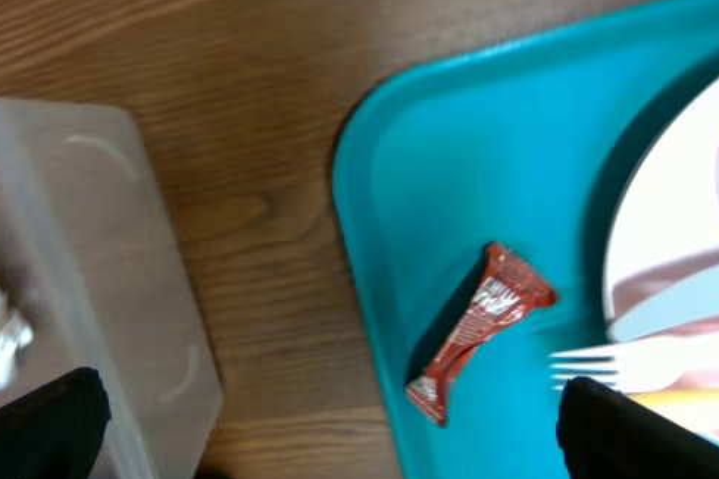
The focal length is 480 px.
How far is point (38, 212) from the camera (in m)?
0.133
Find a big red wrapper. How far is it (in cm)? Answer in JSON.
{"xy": [513, 291], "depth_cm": 20.5}
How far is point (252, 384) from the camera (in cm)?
25.3
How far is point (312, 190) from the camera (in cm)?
22.0
